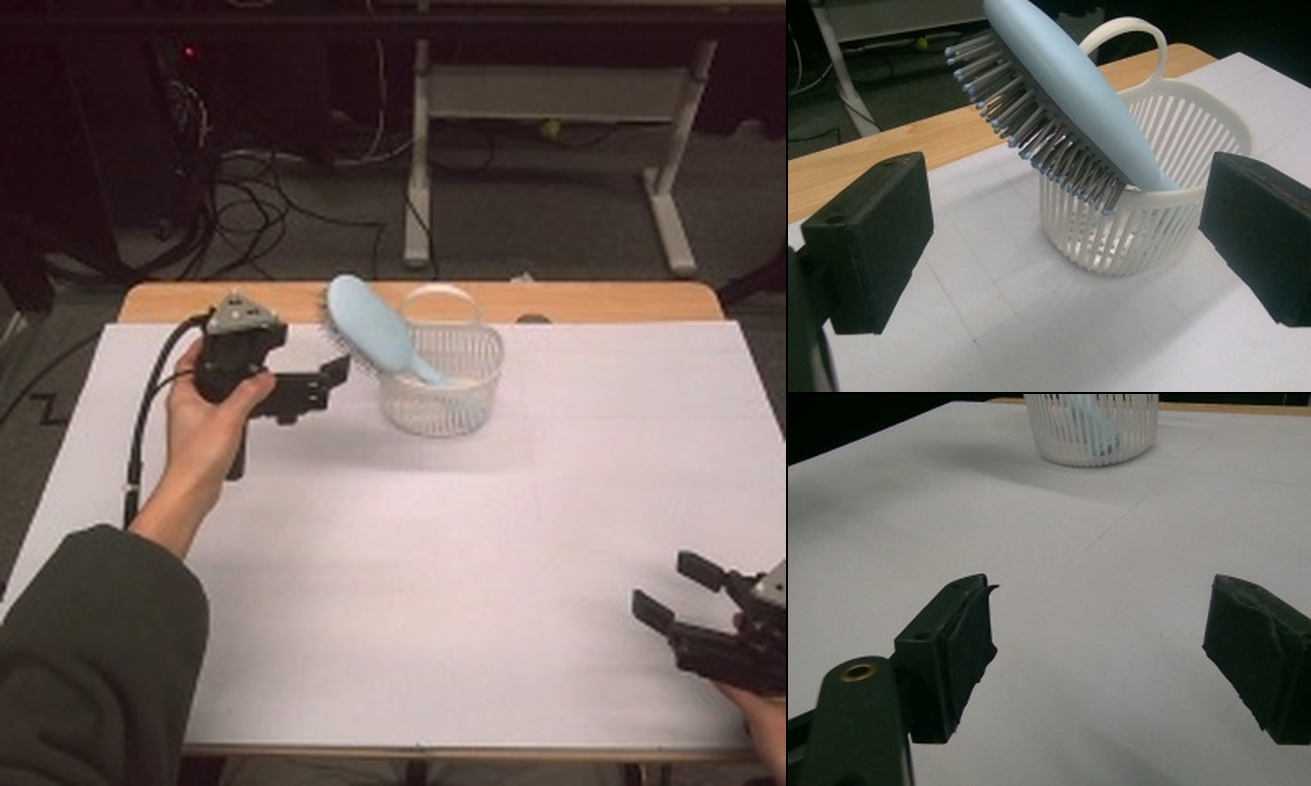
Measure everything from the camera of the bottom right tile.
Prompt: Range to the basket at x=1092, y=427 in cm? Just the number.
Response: 29.9

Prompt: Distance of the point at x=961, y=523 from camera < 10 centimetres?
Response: No

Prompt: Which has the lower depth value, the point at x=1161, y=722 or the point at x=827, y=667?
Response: point at x=1161, y=722

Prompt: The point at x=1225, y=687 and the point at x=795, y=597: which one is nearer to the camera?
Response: point at x=1225, y=687

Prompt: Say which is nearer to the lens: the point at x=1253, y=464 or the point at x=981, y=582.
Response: point at x=981, y=582

